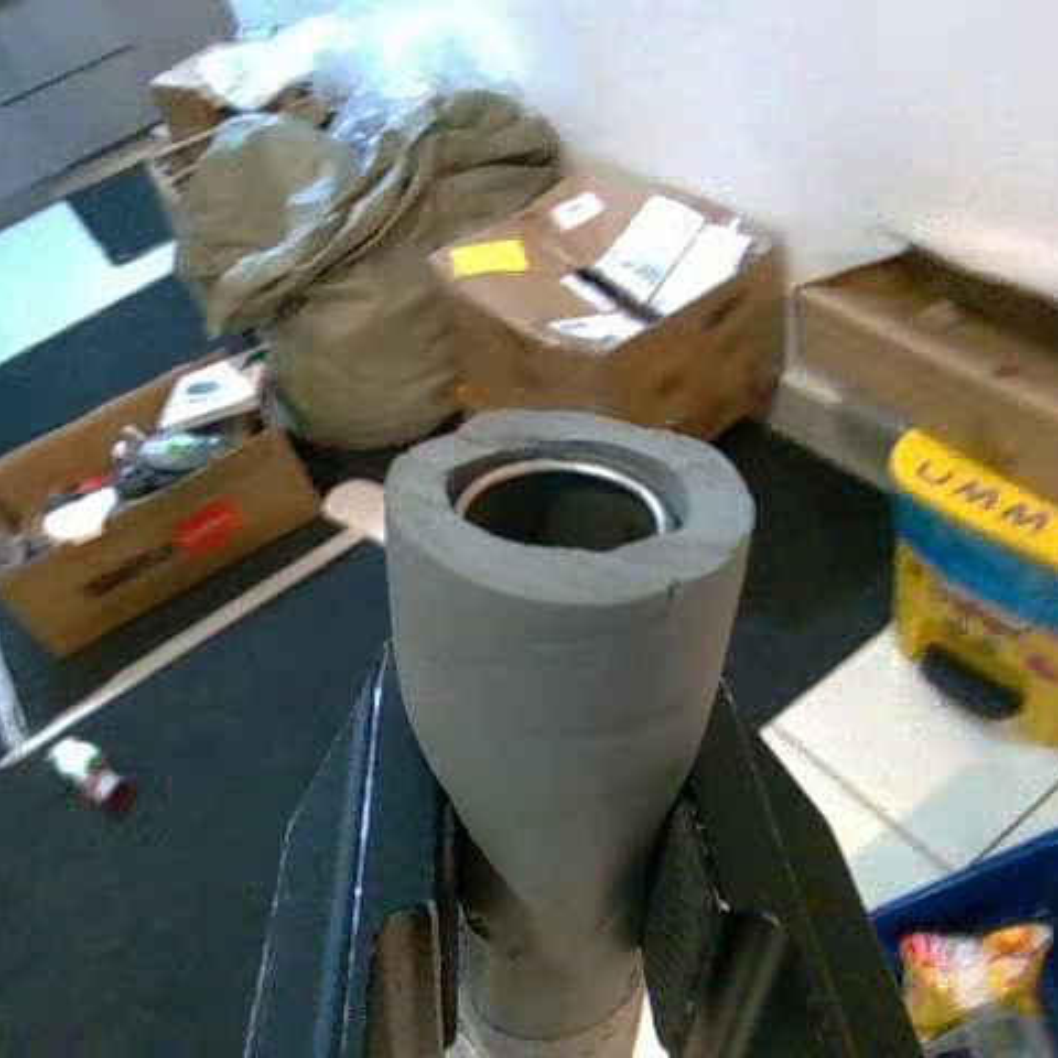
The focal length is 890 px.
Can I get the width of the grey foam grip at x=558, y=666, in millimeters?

Probably around 24 mm.

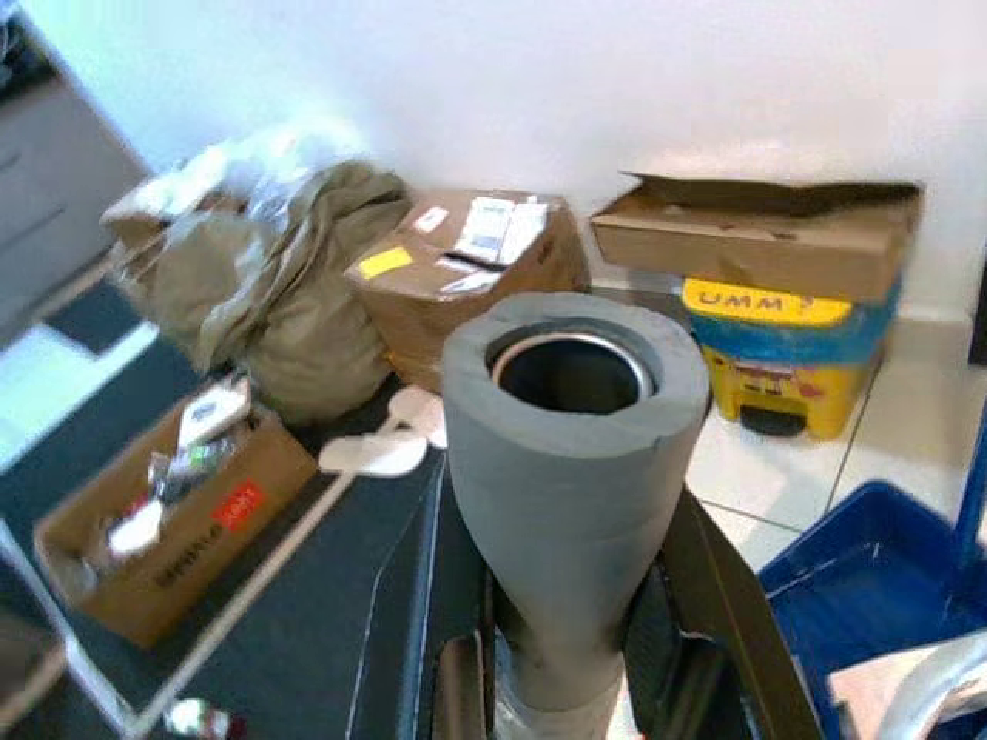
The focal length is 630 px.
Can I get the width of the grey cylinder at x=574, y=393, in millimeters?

Probably around 23 mm.

